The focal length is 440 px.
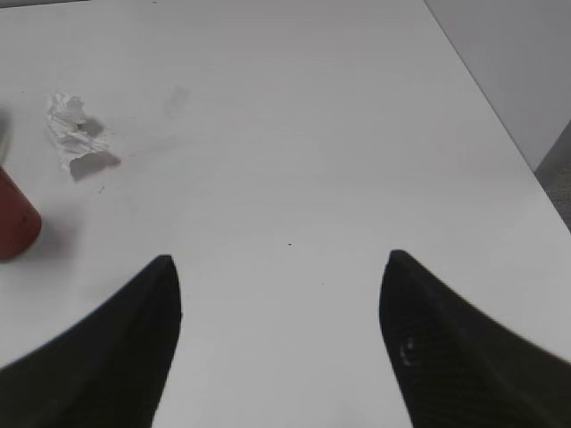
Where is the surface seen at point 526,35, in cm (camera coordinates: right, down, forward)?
(21.2, -14.4, 39.1)

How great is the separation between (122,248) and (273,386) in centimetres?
17.2

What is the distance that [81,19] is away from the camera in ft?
1.92

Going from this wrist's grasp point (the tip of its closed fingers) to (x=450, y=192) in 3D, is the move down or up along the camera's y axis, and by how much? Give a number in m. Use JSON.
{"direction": "up", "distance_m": 0.031}

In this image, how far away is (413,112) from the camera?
0.46 m

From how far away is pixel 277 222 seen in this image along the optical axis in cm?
38.0

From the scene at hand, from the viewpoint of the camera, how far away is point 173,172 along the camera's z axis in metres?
0.42

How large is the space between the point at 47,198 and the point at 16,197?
63mm

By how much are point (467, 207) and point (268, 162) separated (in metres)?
0.18

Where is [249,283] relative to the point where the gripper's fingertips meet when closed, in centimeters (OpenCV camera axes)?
(-2.9, 4.3, 22.4)

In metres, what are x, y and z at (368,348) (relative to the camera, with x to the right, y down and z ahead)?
(0.058, 0.107, 0.312)

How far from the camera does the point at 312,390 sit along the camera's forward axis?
0.971ft

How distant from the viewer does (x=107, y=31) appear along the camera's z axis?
56.7 centimetres

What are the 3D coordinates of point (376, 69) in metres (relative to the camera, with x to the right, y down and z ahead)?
(0.103, -0.149, 0.508)

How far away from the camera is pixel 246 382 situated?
0.30 m

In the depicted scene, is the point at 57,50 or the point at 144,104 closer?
the point at 144,104

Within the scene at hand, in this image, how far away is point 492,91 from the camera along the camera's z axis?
1.500 ft

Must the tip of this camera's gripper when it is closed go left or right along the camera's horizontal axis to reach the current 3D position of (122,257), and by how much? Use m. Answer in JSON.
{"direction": "left", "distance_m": 0.136}

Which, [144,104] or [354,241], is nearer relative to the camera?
[354,241]

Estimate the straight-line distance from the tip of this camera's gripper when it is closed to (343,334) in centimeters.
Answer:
21.4

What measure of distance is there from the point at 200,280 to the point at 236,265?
3.1 cm

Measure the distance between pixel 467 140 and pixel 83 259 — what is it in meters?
0.37

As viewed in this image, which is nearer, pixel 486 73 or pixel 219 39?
pixel 486 73

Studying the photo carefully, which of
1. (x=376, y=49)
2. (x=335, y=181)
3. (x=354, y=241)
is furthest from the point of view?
(x=376, y=49)

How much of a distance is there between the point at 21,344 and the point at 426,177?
357mm

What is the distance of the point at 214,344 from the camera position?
318mm

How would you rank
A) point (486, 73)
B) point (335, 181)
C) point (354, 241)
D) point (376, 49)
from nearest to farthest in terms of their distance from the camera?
point (354, 241)
point (335, 181)
point (486, 73)
point (376, 49)
